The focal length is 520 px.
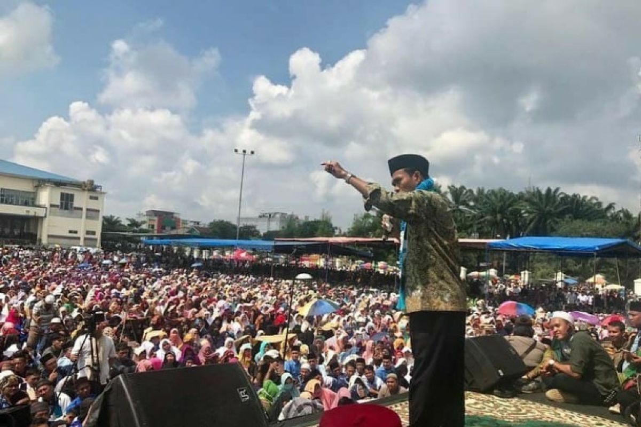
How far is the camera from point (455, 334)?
2.48 m

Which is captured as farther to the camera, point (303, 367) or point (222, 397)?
point (303, 367)

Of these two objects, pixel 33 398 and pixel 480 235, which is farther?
pixel 480 235

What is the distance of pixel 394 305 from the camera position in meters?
14.1

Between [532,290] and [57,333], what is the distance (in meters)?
18.1

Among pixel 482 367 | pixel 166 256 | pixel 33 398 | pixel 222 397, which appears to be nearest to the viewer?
pixel 222 397

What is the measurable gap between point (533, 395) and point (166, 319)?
7.18 metres

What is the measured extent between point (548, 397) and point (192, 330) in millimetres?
6001

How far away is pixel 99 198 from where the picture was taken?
175ft

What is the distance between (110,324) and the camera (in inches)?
345

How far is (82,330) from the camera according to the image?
735 centimetres

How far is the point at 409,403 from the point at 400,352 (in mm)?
5811

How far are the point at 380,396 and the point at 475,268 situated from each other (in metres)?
22.0

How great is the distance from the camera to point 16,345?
7.28m

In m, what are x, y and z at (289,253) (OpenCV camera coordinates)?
(-1.56, 2.05, 26.61)

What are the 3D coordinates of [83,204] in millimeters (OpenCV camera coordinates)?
(-23537, -874, 51812)

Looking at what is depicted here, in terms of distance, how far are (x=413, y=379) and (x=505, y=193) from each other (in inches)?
1673

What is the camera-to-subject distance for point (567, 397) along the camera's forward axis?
4.32 m

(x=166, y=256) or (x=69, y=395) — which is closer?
(x=69, y=395)

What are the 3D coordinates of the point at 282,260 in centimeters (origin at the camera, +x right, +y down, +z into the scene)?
(-284, 357, 3944)

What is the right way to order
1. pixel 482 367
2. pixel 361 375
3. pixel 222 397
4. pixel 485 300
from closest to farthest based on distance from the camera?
1. pixel 222 397
2. pixel 482 367
3. pixel 361 375
4. pixel 485 300

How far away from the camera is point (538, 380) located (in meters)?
4.96

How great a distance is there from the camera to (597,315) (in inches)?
530
